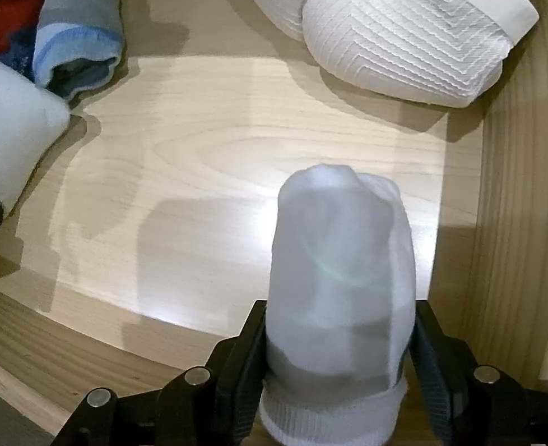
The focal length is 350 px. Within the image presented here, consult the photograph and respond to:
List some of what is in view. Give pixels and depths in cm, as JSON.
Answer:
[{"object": "grey-blue striped roll", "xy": [80, 26], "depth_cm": 14.4}, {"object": "open wooden drawer", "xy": [209, 155], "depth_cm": 16.3}]

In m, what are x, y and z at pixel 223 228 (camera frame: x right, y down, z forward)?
(-0.023, 0.003, 0.159)

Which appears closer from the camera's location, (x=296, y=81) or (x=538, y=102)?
(x=538, y=102)

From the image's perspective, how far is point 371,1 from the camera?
91 mm

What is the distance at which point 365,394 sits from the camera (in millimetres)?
91

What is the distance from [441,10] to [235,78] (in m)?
0.108

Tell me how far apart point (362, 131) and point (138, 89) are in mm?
126

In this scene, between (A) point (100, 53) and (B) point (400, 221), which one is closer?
(B) point (400, 221)

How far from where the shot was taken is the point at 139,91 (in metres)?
0.175

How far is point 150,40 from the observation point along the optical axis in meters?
0.177

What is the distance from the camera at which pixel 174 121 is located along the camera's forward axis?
6.64 inches

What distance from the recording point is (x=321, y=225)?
91 mm

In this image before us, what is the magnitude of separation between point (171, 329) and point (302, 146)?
0.107 metres

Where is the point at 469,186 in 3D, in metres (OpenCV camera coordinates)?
(0.086, -0.017, 0.137)

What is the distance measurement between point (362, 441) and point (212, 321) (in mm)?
88

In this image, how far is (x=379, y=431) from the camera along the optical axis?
93 millimetres

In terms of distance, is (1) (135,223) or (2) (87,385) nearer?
(2) (87,385)

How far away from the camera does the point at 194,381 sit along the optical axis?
3.06 inches
